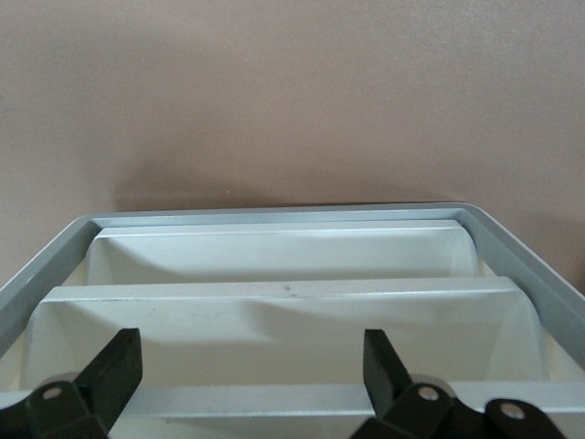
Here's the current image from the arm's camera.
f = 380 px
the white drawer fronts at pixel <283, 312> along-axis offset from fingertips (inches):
1.2
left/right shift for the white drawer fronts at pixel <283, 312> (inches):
0.6 to the right
